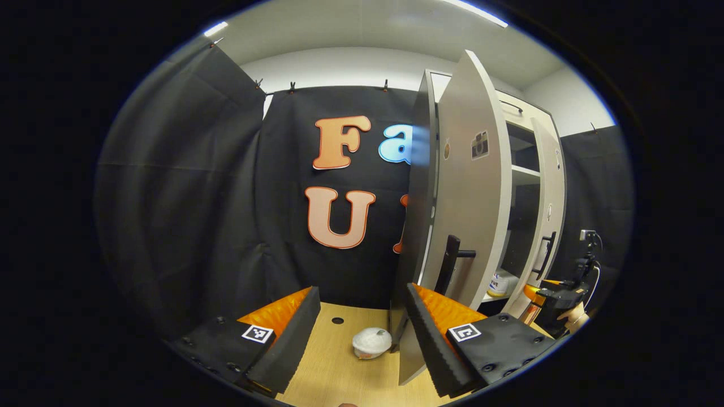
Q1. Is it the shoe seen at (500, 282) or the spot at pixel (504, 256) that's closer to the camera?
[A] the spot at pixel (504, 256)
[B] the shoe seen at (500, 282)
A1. B

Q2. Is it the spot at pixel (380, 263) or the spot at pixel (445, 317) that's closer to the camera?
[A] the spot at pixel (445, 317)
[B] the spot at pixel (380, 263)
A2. A

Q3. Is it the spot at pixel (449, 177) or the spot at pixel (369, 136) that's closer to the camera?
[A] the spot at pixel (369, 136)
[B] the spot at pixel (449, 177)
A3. B

